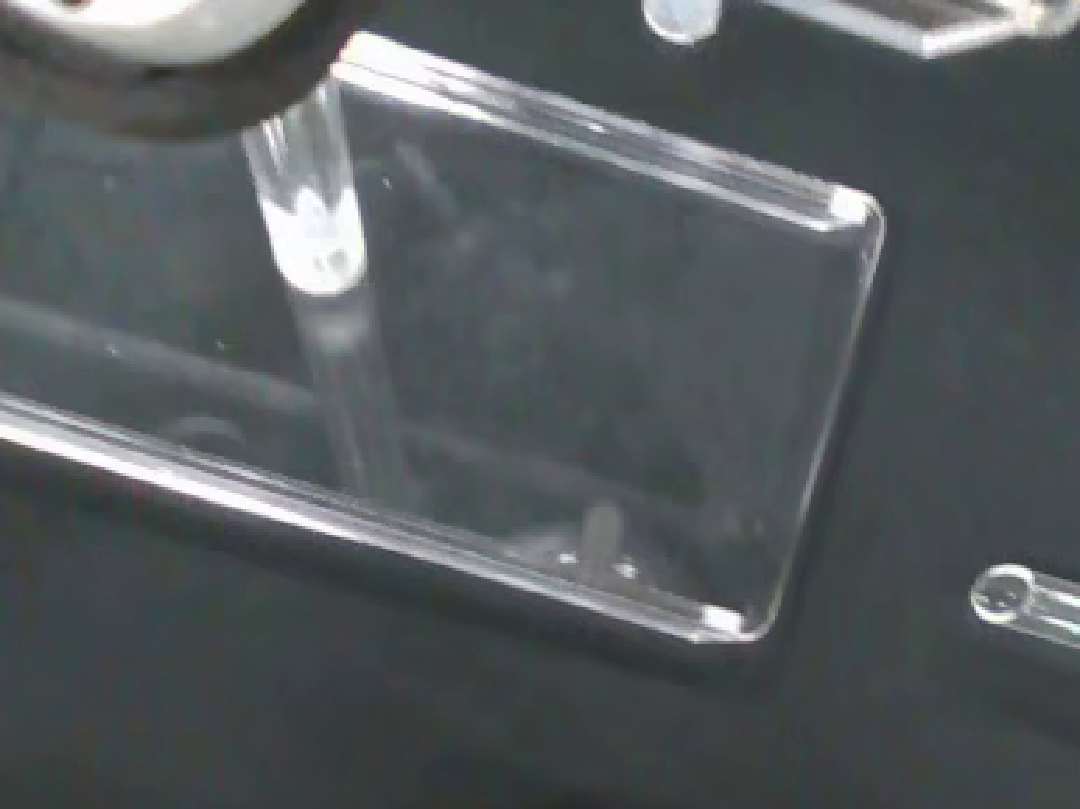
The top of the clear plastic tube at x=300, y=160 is 5.2 cm above the tabletop.
